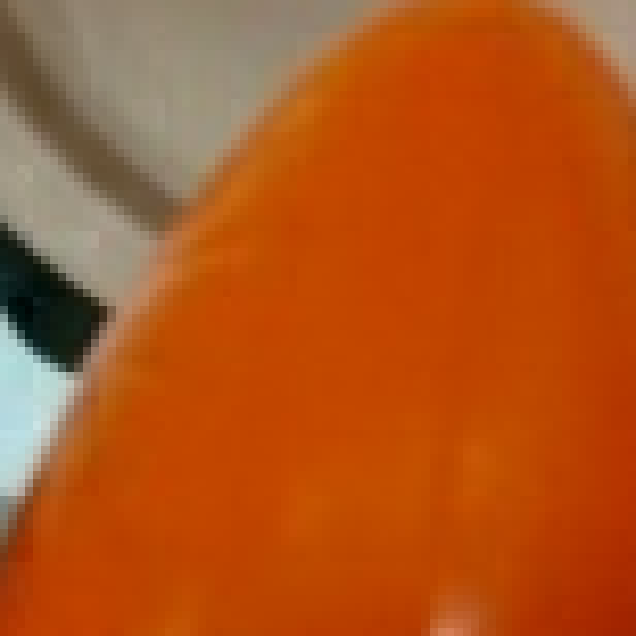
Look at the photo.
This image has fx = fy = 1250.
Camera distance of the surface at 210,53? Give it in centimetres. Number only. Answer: 14.5
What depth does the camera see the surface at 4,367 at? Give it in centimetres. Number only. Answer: 17.1
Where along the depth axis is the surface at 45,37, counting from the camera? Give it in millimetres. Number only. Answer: 146
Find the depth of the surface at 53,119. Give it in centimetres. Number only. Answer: 14.8
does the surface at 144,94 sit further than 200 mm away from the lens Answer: no
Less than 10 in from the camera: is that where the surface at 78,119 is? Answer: yes
